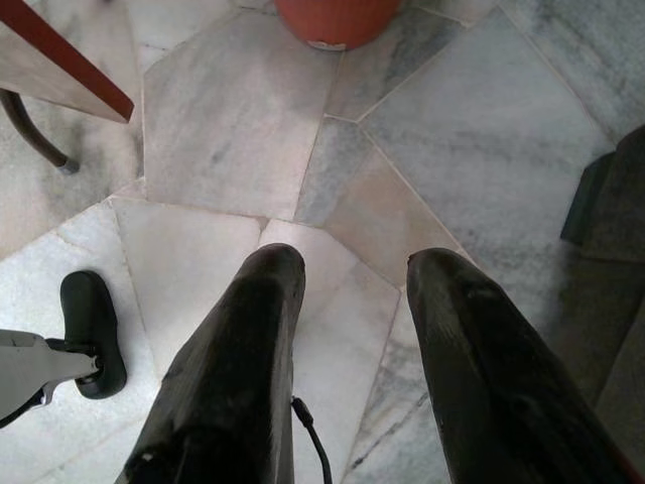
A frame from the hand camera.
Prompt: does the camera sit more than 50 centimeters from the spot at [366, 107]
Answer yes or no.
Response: Yes

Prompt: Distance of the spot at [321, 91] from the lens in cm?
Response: 63.8 centimeters

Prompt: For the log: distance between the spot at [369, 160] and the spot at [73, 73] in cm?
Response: 43.5 centimeters

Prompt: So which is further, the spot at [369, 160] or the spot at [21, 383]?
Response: The spot at [369, 160]

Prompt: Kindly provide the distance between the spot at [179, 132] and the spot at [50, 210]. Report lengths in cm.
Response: 23.2 centimeters

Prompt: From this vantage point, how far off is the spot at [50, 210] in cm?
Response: 62.7 centimeters

